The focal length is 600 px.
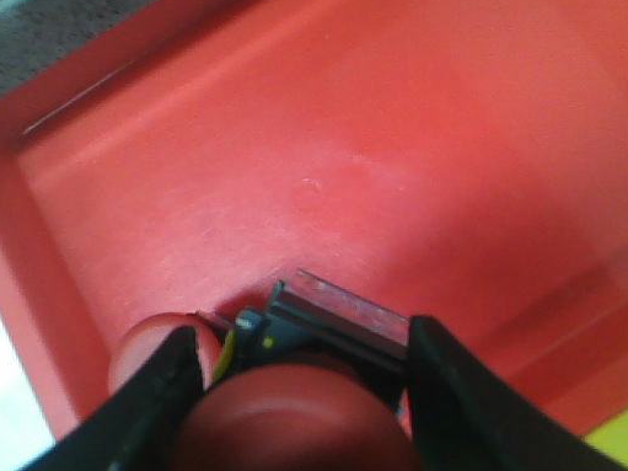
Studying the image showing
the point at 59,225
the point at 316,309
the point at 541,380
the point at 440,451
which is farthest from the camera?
the point at 59,225

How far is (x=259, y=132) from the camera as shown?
0.280 metres

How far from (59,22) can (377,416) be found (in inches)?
8.11

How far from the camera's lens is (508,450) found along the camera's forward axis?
7.0 centimetres

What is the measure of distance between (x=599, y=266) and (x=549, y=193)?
3.5cm

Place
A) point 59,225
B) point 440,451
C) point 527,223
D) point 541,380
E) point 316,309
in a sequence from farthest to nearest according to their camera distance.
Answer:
point 59,225 > point 527,223 > point 541,380 > point 316,309 > point 440,451

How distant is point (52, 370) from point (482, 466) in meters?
0.220

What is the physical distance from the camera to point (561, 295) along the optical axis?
251 mm

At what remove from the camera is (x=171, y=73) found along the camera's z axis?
0.290 m

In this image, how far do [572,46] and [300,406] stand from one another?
24.1cm

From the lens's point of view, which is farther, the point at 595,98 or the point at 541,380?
the point at 595,98

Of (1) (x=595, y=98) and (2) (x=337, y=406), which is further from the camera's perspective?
(1) (x=595, y=98)

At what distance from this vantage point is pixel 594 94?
0.261 metres

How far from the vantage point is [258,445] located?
8.0 cm

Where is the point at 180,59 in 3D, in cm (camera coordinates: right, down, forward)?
(-6.5, -8.6, 29.0)

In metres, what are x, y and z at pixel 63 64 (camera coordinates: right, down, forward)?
(-0.108, -0.074, 0.257)

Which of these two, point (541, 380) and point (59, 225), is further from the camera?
point (59, 225)

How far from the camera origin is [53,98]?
0.276 m

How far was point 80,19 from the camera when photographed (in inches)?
9.01

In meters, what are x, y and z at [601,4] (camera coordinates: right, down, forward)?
(0.126, -0.102, 0.267)

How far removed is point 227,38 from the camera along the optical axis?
0.944 feet

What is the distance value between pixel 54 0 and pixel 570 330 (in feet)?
0.765

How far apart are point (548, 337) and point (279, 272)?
0.114 m
